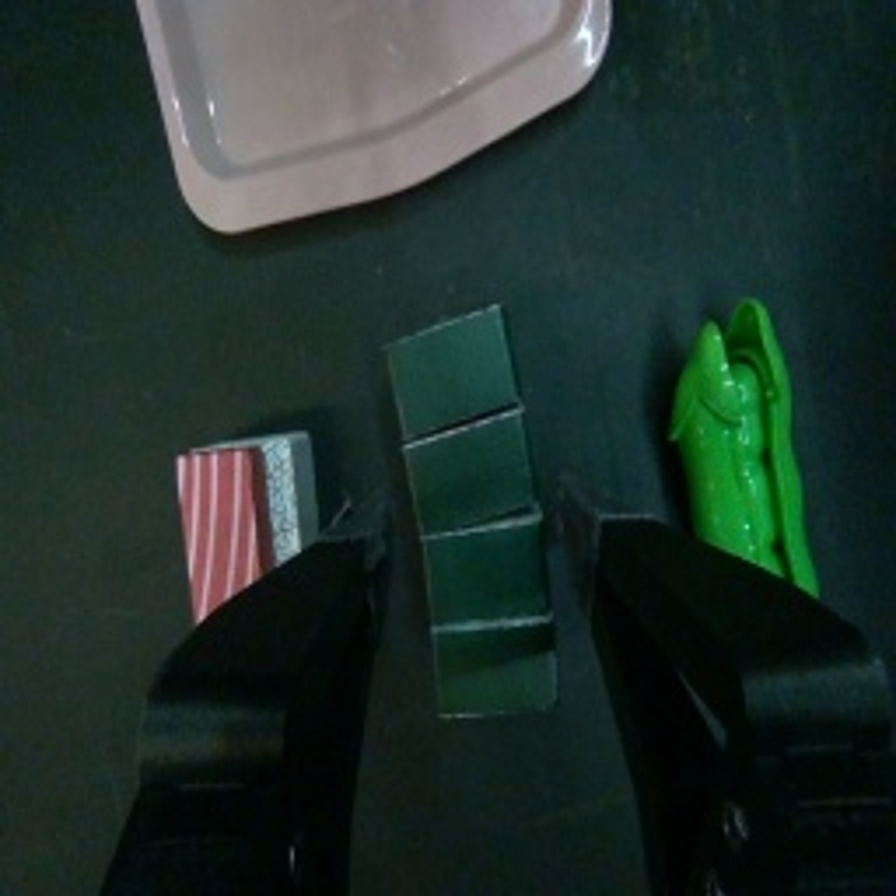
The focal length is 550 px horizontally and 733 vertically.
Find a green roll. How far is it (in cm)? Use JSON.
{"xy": [467, 509], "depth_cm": 16.1}
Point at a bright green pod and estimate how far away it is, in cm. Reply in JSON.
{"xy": [740, 439], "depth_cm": 16.1}
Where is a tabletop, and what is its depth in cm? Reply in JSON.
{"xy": [106, 390], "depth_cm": 19.9}
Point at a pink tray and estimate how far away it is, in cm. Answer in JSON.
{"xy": [355, 110], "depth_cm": 18.3}
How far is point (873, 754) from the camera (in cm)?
6.9
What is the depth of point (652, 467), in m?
0.19
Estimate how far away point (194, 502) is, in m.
0.17
